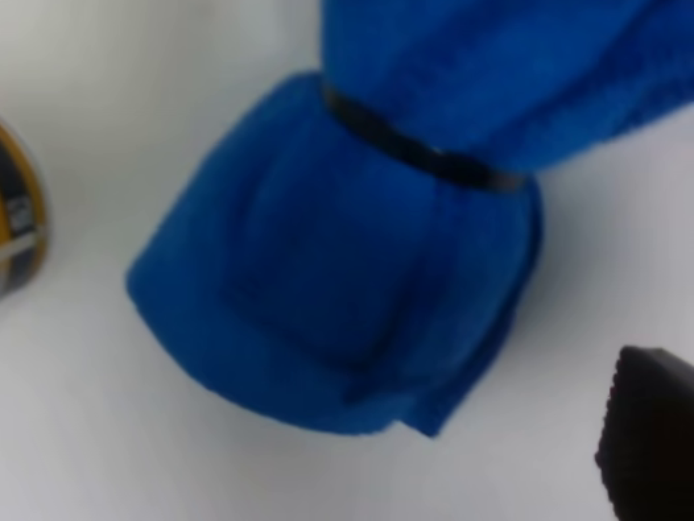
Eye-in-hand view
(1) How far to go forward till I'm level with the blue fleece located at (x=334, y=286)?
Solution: 35 millimetres
